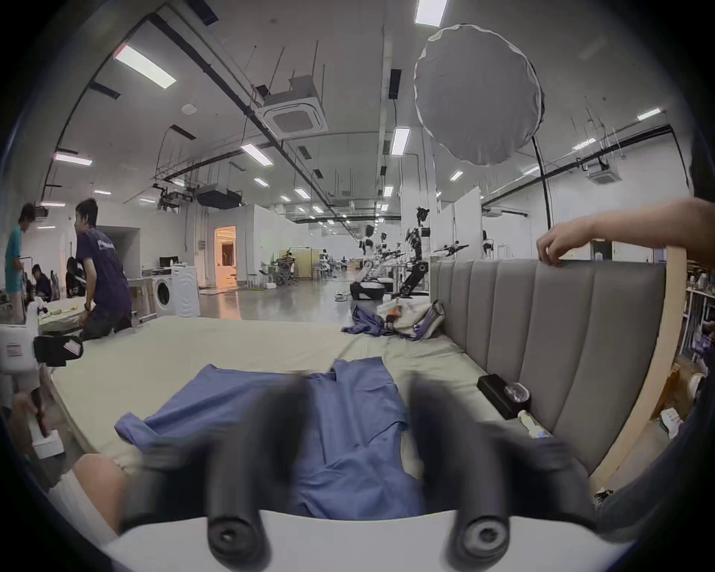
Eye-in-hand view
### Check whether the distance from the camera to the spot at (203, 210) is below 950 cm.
yes

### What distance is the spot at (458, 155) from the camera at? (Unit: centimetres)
~101.1 cm

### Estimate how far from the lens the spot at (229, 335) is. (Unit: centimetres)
~93.8 cm

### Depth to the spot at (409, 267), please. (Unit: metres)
~2.779 m

